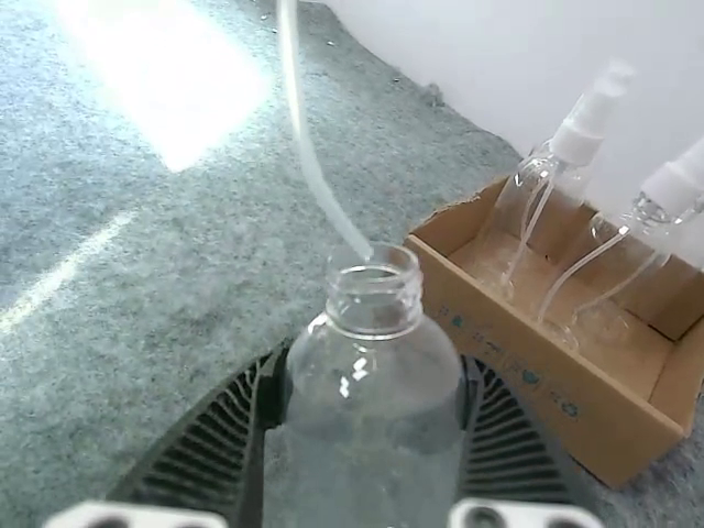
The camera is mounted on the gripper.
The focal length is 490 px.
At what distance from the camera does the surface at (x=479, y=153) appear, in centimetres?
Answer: 49.8 centimeters
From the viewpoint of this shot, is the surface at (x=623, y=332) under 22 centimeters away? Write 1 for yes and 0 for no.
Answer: 0
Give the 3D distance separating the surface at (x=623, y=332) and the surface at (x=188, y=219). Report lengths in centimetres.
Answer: 29.8 centimeters
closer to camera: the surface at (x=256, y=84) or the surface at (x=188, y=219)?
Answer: the surface at (x=188, y=219)
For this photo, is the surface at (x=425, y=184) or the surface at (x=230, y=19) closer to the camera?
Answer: the surface at (x=425, y=184)
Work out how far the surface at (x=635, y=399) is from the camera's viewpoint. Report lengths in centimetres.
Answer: 21.8 centimeters
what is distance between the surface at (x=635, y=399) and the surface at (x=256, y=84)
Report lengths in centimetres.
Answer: 41.7 centimeters
